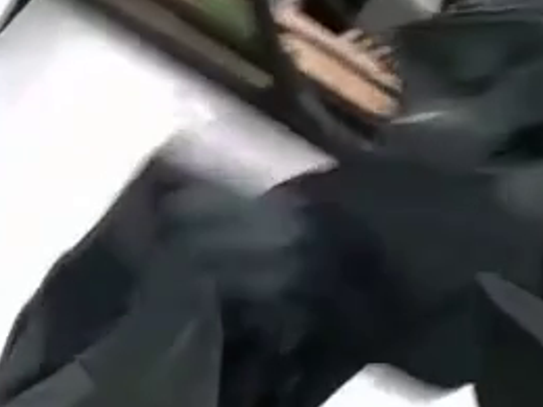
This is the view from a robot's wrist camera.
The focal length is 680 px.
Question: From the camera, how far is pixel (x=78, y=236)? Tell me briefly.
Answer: From where the picture was taken, pixel (x=78, y=236) is about 42.6 centimetres away.

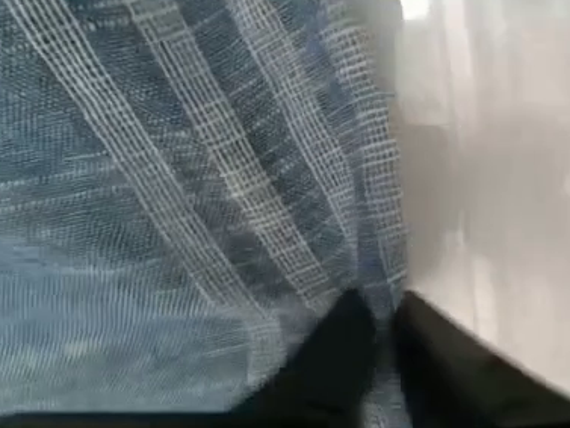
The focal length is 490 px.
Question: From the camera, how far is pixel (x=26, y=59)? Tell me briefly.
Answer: From where the picture was taken, pixel (x=26, y=59) is about 9.9 centimetres away.

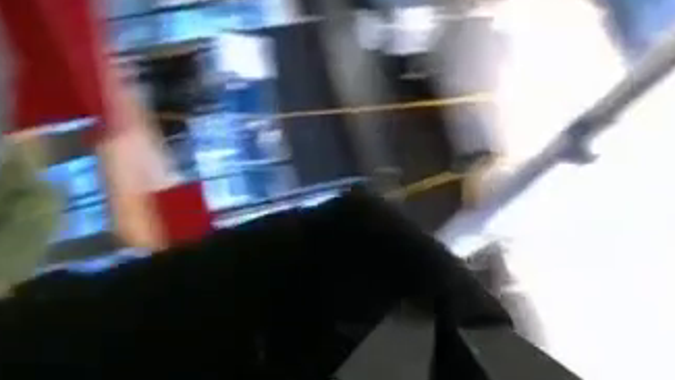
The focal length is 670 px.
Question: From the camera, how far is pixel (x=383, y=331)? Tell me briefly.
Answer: From where the picture was taken, pixel (x=383, y=331) is about 8.8 centimetres away.

